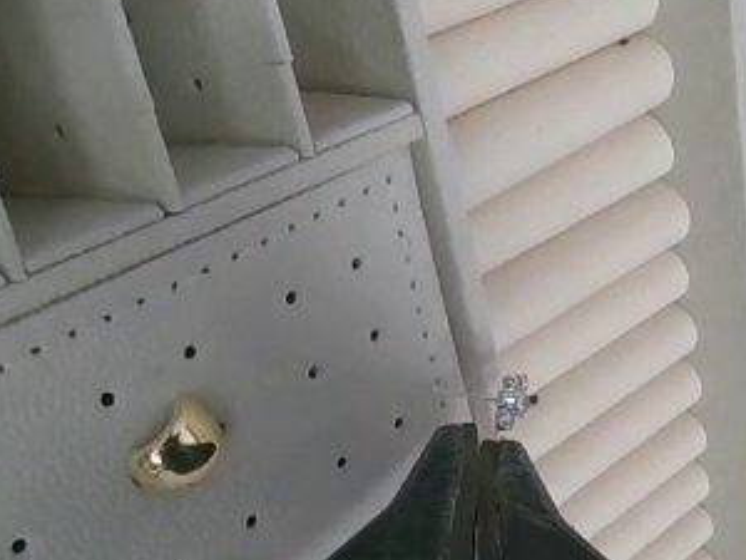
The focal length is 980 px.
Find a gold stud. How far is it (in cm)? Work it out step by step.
Pixel: (177, 459)
Endpoints: (147, 489), (212, 413)
Apparent span = sqrt((212 - 147)**2 + (489 - 413)**2) = 100 px
True span ~ 1.3 cm
Depth = focal length * true span / apparent span = 980 * 1.3 / 100 = 12.7 cm
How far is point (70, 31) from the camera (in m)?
0.113
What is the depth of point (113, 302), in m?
0.117
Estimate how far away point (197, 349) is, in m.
0.127
